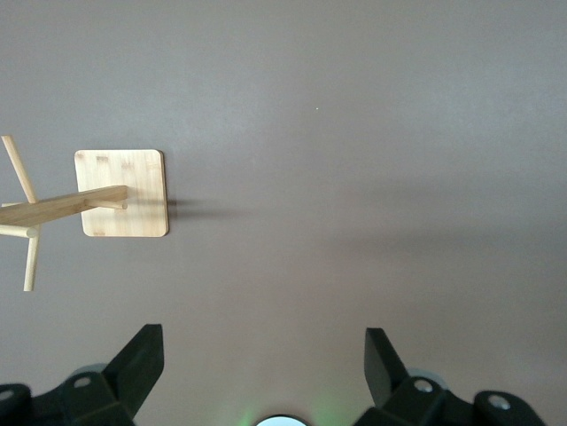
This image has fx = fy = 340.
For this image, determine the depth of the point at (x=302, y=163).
24.2 in.

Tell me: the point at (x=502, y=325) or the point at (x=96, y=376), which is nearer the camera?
The point at (x=96, y=376).

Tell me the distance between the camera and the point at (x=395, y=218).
24.6 in.

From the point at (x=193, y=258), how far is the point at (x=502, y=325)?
24.0 in.

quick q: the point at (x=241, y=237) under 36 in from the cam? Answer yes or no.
Yes.

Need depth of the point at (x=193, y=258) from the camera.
25.9 in.

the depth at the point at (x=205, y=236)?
25.5 in.

